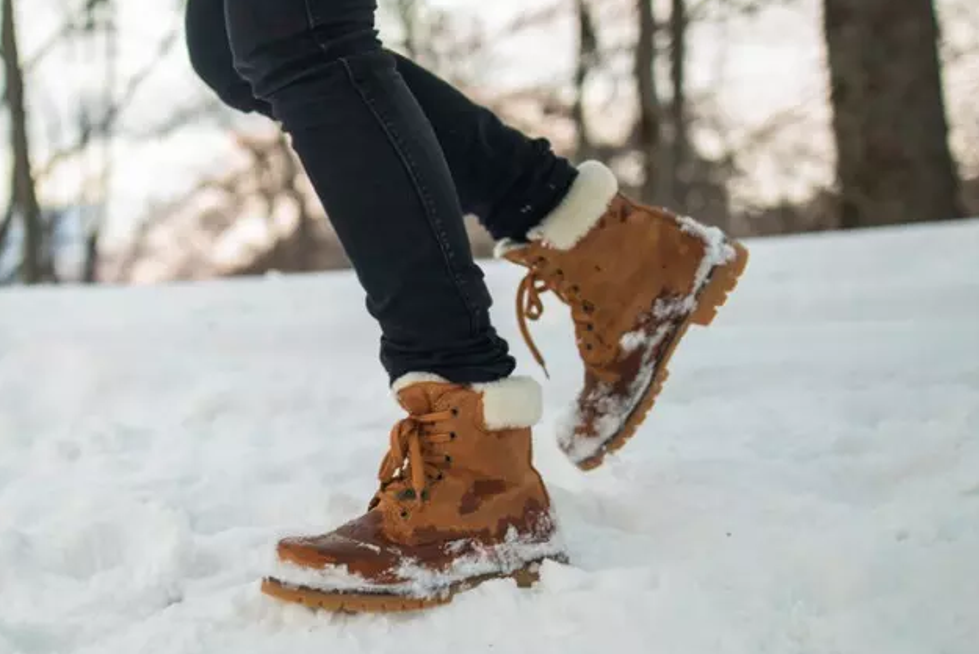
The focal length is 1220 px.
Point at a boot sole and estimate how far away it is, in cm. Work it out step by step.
Location: (395, 598)
Opposite edges: (263, 592), (564, 560)
Span in pixels = √((564 - 263)² + (592 - 560)²) = 303 px
Real span ≈ 24.8 cm
Depth = focal length × real span / span in pixels = 1220 × 24.8 / 303 = 99.9 cm
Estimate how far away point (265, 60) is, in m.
1.03
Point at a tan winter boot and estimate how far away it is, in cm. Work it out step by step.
Location: (619, 300)
Opposite edges: (594, 466), (610, 171)
Span in pixels = √((610 - 594)² + (466 - 171)²) = 295 px
Real span ≈ 29.9 cm
Depth = focal length × real span / span in pixels = 1220 × 29.9 / 295 = 123.7 cm
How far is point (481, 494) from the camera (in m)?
1.06
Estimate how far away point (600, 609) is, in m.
0.97
